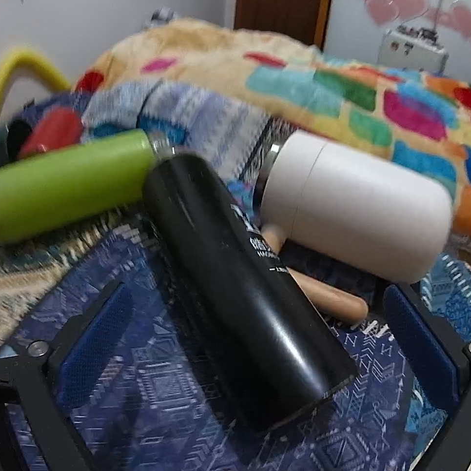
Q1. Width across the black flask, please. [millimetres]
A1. About 58 millimeters

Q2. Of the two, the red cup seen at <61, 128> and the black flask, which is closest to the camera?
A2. The black flask

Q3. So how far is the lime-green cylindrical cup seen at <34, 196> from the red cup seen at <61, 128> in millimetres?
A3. About 117 millimeters

